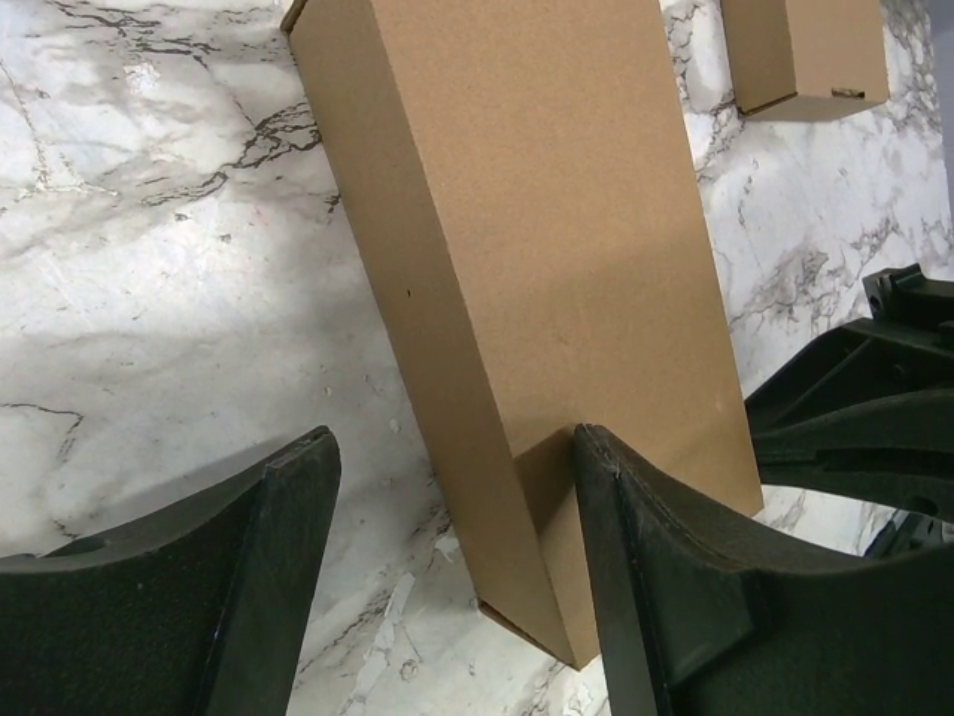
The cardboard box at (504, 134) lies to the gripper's right.
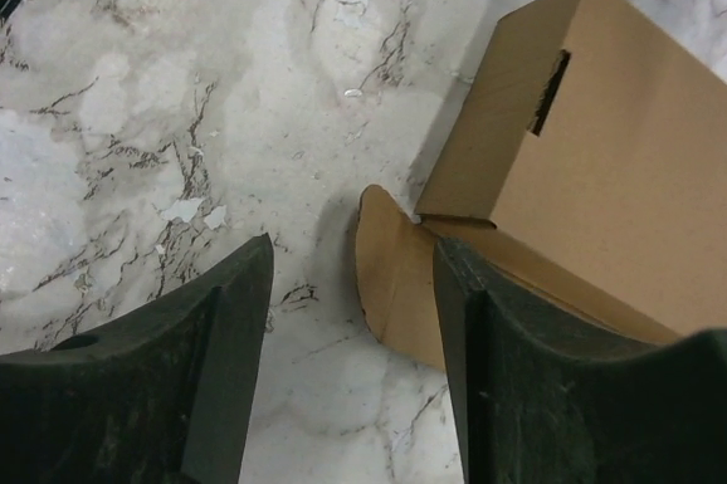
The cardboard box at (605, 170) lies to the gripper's right.
